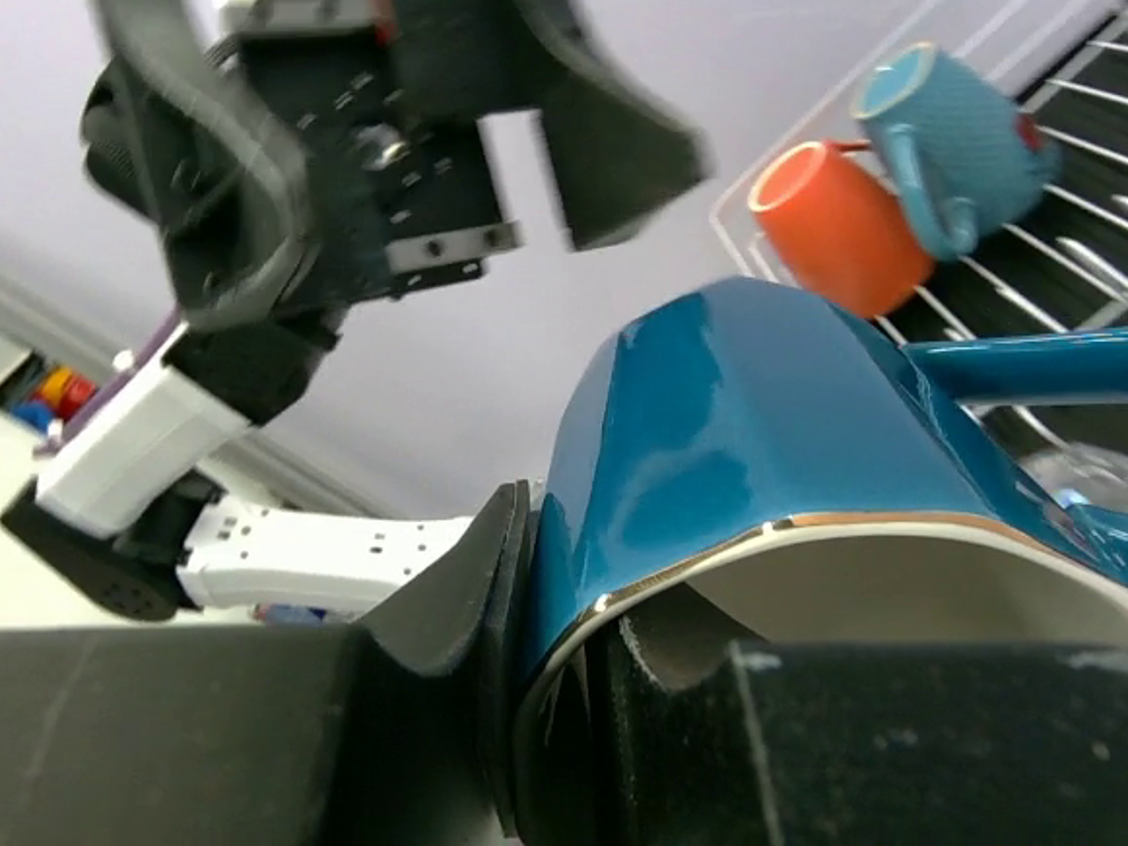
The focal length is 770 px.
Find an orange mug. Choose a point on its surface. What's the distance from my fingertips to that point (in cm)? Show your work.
Where the fingertips would meet: pixel (553, 484), depth ≈ 14.9 cm
Orange mug: pixel (837, 226), depth ≈ 46.2 cm
Forward = object depth − fingertip depth = 46.2 − 14.9 = 31.3 cm
Right of the fingertips ≈ 16.9 cm
Down from the fingertips ≈ -11.9 cm
Distance = √(forward² + right² + down²) = √(31.3² + 16.9² + (-11.9)²) = 37.5 cm
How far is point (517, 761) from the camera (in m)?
0.091
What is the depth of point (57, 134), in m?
0.609
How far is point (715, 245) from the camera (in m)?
0.687
